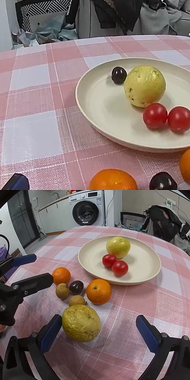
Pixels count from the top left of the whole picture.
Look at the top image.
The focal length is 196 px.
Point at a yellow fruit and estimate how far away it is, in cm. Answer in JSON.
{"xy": [145, 85], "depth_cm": 22.7}
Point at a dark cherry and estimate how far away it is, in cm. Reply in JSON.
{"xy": [118, 75], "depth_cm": 28.9}
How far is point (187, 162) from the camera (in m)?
0.169
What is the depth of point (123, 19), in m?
0.986
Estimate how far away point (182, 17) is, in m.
1.167
